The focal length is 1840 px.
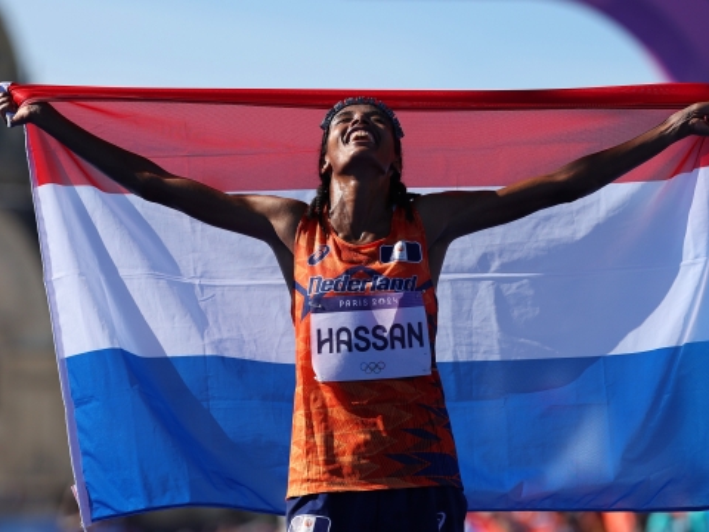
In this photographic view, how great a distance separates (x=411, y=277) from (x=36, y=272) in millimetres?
75364

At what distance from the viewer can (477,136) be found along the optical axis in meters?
5.98

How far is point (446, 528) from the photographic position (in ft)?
14.4

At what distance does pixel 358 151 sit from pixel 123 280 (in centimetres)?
148

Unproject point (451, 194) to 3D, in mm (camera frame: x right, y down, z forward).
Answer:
(248, -184, 4732)

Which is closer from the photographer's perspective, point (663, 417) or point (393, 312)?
point (393, 312)

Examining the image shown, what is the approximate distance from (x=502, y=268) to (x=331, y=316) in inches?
63.7

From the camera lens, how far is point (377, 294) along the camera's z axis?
4.43 m

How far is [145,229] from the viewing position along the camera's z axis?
5.81 meters

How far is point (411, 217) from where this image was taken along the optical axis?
4.57 meters

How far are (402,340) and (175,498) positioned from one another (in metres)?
1.53

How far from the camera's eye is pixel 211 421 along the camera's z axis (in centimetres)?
569

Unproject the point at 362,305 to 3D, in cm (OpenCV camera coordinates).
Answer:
(2, 9, 442)

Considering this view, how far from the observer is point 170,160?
233 inches

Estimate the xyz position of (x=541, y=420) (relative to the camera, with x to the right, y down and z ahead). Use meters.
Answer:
(0.60, 0.49, 5.89)

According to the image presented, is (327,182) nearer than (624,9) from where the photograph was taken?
Yes

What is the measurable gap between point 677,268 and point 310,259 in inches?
71.0

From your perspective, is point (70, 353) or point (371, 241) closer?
point (371, 241)

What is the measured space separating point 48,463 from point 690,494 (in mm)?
71357

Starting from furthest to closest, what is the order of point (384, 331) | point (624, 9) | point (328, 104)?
point (624, 9)
point (328, 104)
point (384, 331)

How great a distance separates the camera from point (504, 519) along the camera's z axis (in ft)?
43.8

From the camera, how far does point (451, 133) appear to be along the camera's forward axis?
237 inches

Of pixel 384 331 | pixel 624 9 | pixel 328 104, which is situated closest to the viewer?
pixel 384 331
